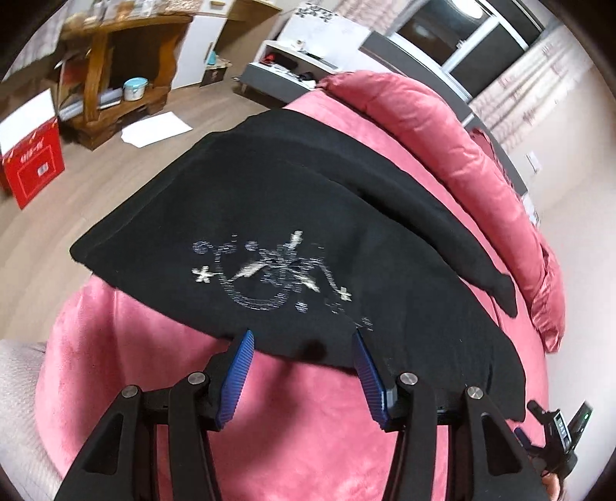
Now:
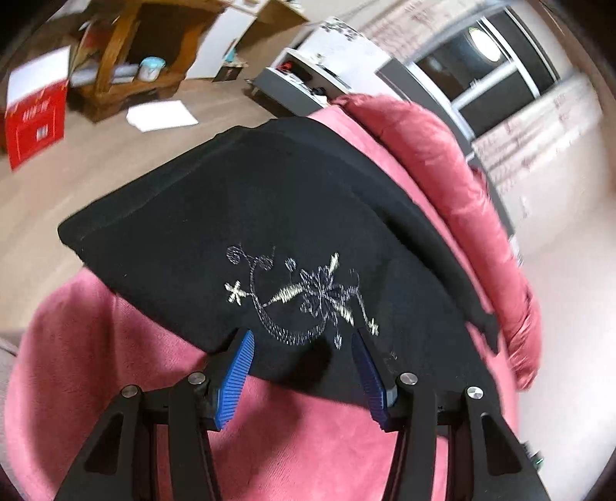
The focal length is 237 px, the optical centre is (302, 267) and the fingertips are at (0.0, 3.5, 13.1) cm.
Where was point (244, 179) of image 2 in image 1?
[209, 179]
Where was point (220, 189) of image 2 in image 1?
[188, 192]
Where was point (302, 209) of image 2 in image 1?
[263, 195]
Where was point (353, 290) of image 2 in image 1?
[316, 261]
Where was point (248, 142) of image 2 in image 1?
[218, 146]
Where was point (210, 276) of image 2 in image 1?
[181, 265]
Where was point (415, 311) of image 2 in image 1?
[395, 278]
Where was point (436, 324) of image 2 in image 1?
[424, 289]
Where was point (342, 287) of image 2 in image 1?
[303, 259]
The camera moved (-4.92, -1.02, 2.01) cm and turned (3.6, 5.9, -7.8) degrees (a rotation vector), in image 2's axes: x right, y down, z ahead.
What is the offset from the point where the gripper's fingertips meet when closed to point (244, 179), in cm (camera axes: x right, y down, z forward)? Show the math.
Match in image 1: (209, 179)
Lens distortion: too large to triangulate
Estimated depth ≈ 17.4 cm
Right of the camera ≈ -4.5 cm
Down from the camera ≈ -7.0 cm
From the fingertips = (right, down, depth) - fingertips = (-4.5, -7.0, 17.4) - (0.0, 3.5, 13.1) = (-4.5, -10.5, 4.3) cm
Between the fingers? no
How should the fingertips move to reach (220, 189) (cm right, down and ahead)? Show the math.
Match in image 1: (188, 192)
Lens distortion: too large to triangulate
Estimated depth ≈ 15.8 cm
Right of the camera ≈ -5.9 cm
Down from the camera ≈ -5.7 cm
From the fingertips = (right, down, depth) - fingertips = (-5.9, -5.7, 15.8) - (0.0, 3.5, 13.1) = (-5.9, -9.2, 2.7) cm
Between the fingers? no
